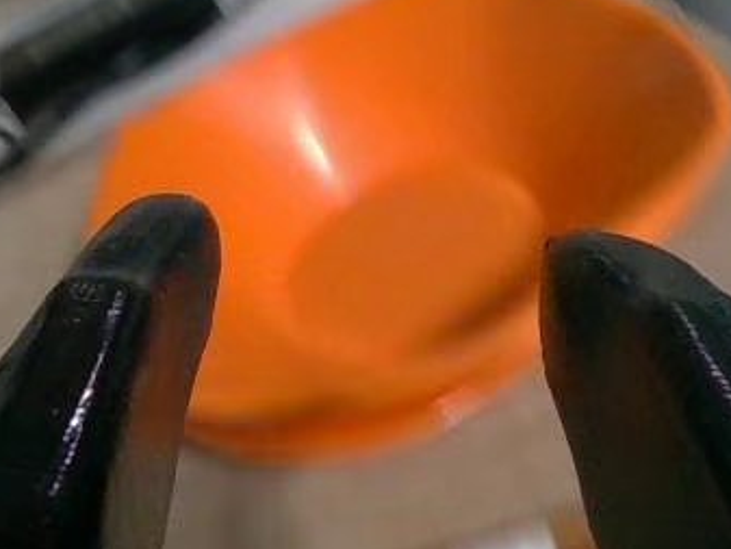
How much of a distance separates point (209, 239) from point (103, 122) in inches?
15.01

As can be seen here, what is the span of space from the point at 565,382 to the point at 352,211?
229mm

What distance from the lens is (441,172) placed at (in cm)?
32.4

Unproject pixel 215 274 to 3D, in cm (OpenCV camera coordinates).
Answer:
(-1.9, 0.0, 10.9)

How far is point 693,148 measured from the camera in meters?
0.22

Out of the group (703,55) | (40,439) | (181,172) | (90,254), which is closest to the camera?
(40,439)

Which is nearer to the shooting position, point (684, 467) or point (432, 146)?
point (684, 467)

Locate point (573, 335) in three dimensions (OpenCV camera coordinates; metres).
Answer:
(0.022, 0.006, 0.095)

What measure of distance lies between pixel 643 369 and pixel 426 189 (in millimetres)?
247

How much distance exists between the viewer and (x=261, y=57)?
13.38 inches

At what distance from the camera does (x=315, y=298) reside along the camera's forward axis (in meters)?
0.30

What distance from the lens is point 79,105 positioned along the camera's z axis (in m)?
0.47

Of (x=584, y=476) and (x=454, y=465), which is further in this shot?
(x=454, y=465)

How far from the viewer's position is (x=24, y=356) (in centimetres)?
6.9

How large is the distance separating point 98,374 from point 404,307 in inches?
8.78

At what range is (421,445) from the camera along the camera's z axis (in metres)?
0.25

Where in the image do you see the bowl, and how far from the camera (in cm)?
(430, 211), 31.3 cm

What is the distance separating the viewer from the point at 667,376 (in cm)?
7.4
